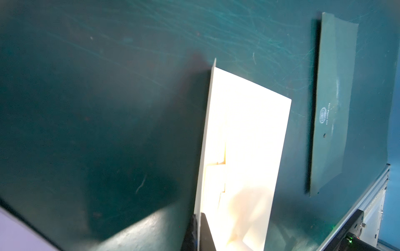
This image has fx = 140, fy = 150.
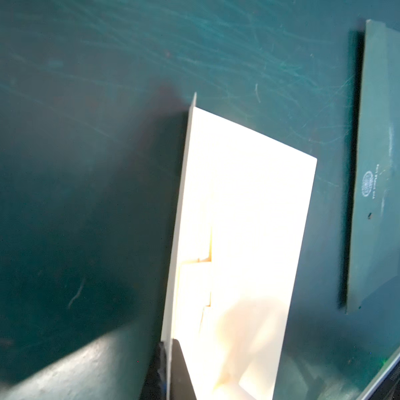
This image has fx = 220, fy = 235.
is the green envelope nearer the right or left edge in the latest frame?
right
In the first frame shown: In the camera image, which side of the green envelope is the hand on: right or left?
left
